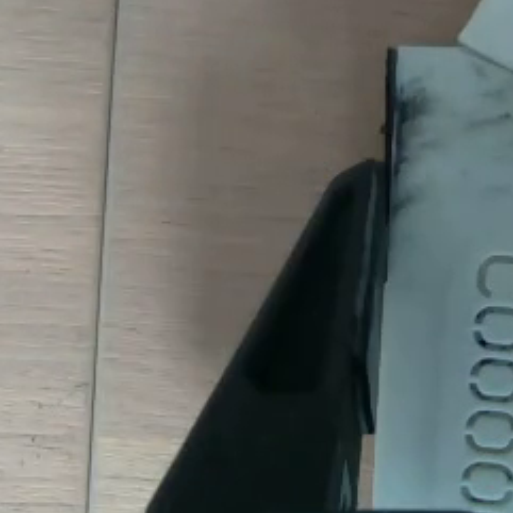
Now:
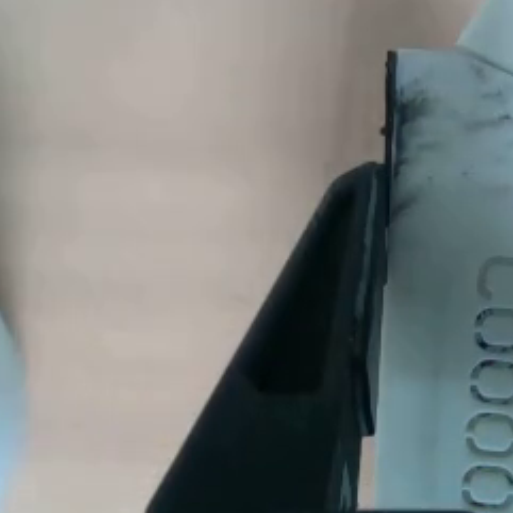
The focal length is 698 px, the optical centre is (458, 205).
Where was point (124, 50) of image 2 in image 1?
out of view
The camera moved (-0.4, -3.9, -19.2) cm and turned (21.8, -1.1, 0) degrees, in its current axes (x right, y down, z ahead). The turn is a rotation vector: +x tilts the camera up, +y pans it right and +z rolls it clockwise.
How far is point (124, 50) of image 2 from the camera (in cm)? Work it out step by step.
Match in image 1: out of view, so can't triangulate
Estimated depth ≈ 40.1 cm
